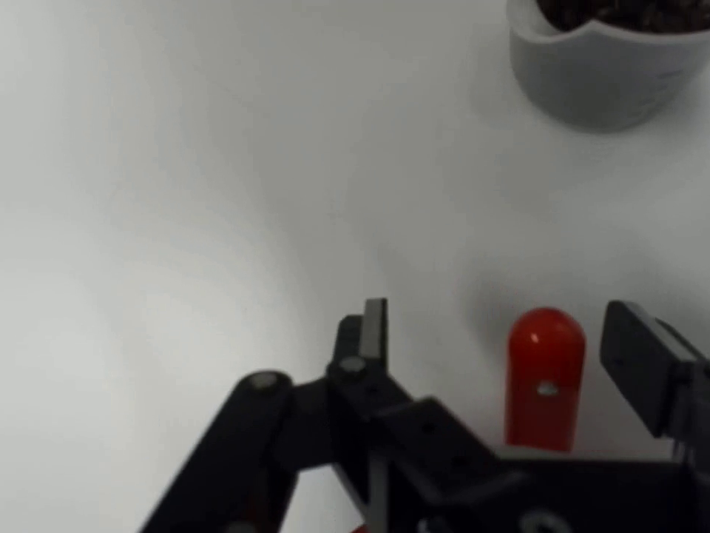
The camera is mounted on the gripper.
Question: Range to the spot at pixel 166,35?
Answer: Maybe 261 mm.

Question: Camera distance of the spot at pixel 626,397?
Answer: The camera is 147 mm from the spot at pixel 626,397.

Question: Quick one: depth of the spot at pixel 249,94?
Answer: I'd estimate 248 mm.

